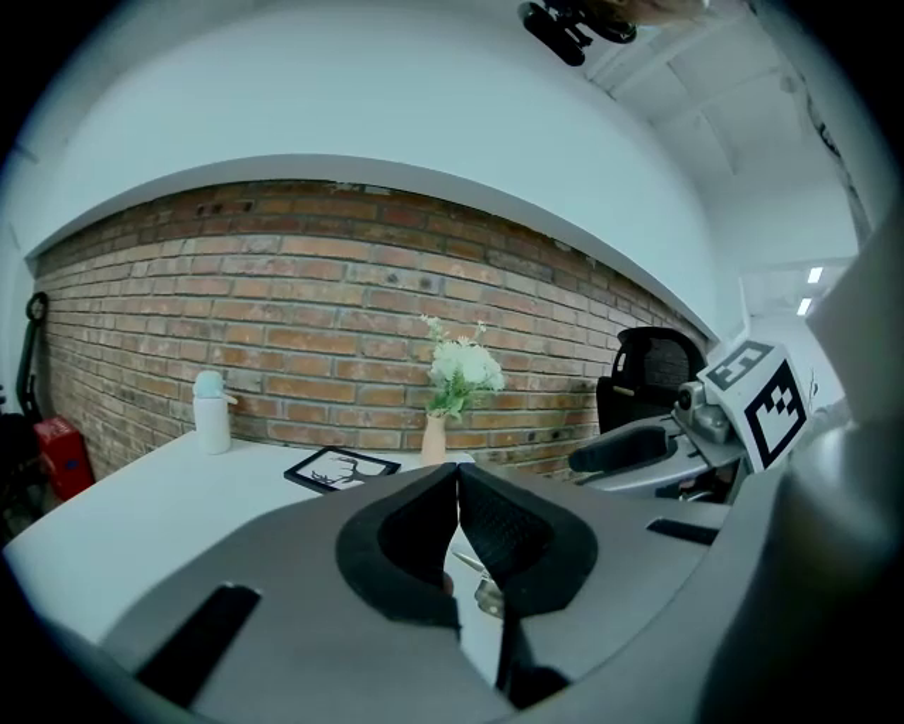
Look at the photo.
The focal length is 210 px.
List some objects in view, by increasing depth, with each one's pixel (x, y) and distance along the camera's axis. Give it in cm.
black picture frame: [293, 474], 32.7 cm
vase with white flowers: [461, 369], 37.1 cm

